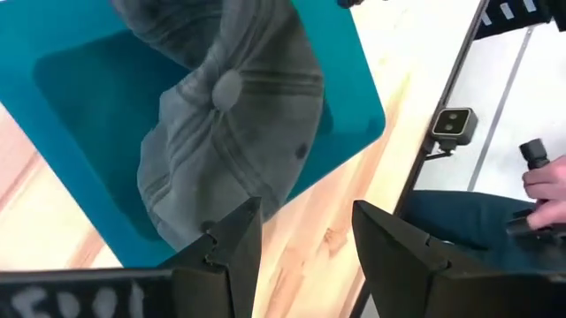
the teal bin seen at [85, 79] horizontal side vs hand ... Left
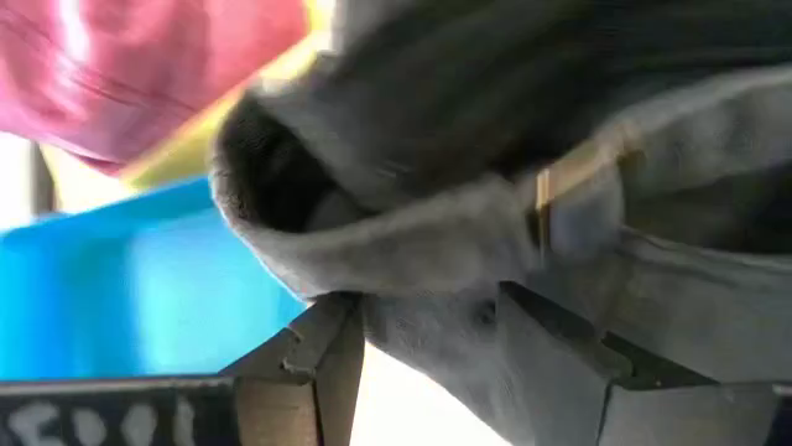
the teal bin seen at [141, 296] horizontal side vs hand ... Left
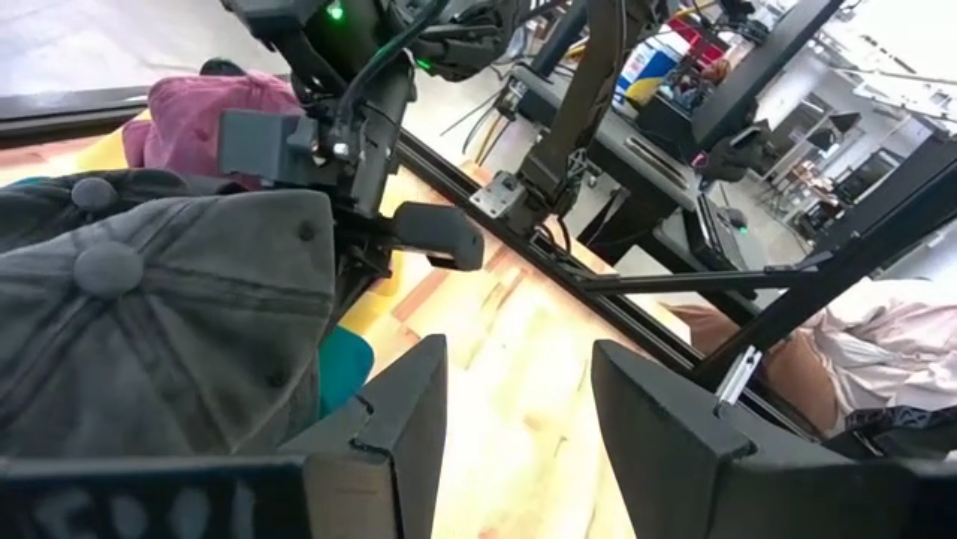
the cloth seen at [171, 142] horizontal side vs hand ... Left
